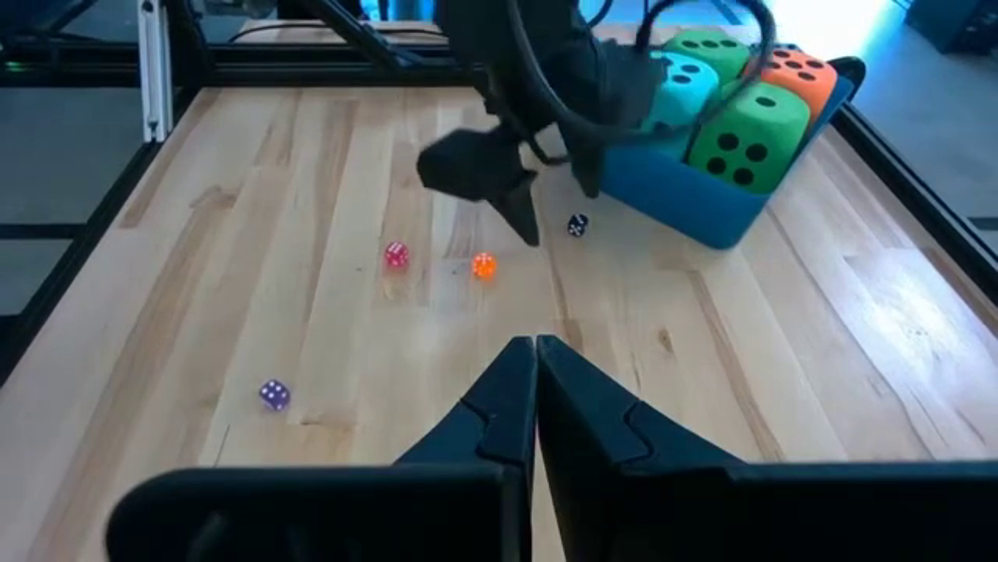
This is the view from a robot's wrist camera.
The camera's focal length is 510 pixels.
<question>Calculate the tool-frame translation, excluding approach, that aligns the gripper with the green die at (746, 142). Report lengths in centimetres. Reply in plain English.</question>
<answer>The in-plane displacement between the gripper axis and the green die at (746, 142) amounts to 20 cm to the right and 1 cm up.</answer>
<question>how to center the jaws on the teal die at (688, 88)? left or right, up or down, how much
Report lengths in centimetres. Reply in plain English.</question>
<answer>Lining the jaws up with the teal die at (688, 88) requires a translation of 16 cm to the right and 6 cm up.</answer>
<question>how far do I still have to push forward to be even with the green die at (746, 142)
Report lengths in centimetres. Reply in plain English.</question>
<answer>Measured along the approach axis, the fingertips are short of the green die at (746, 142) by 35 cm.</answer>
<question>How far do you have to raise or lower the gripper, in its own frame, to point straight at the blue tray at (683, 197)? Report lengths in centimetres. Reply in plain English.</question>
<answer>The TCP, moving up or down in the gripper's own frame to center on the blue tray at (683, 197), needs to go 3 cm down.</answer>
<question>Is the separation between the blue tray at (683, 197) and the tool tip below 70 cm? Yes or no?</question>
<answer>yes</answer>
